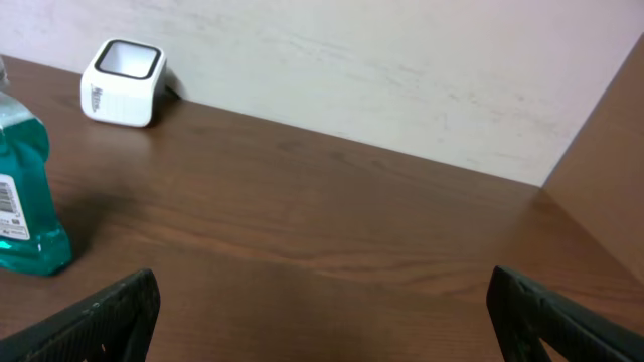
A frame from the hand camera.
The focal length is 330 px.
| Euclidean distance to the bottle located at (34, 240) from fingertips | 0.23 metres |
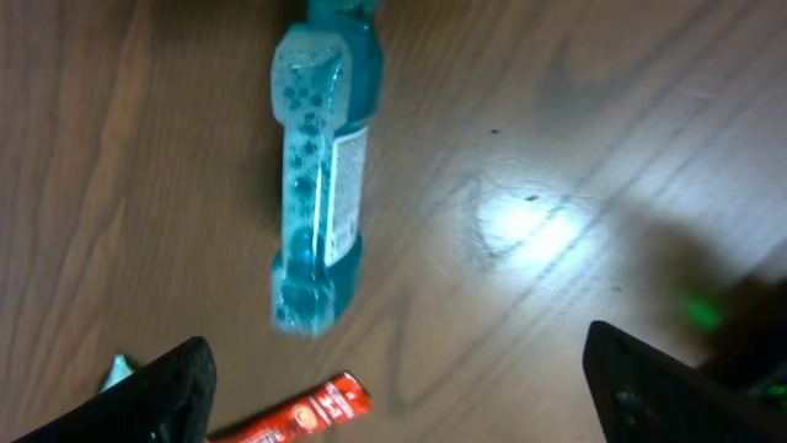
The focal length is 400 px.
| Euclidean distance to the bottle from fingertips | 0.10 metres |
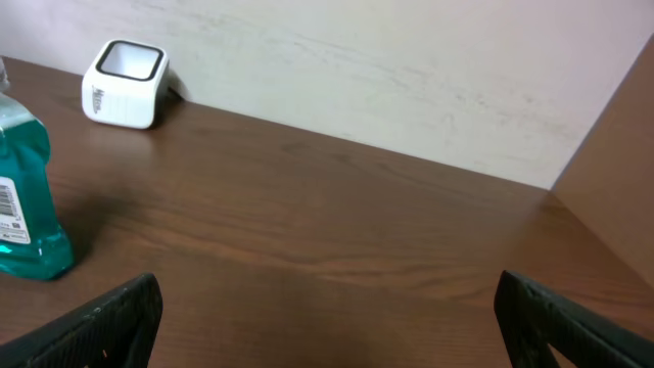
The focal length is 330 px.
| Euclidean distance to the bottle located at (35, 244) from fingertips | 0.23 metres |
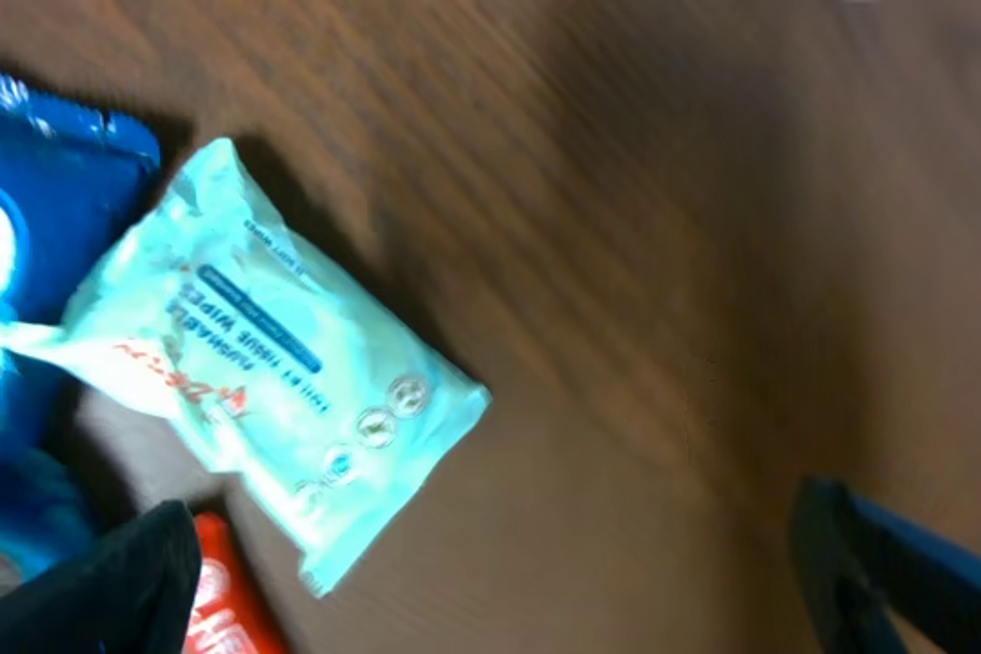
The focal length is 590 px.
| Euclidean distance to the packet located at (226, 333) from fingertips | 0.11 metres |
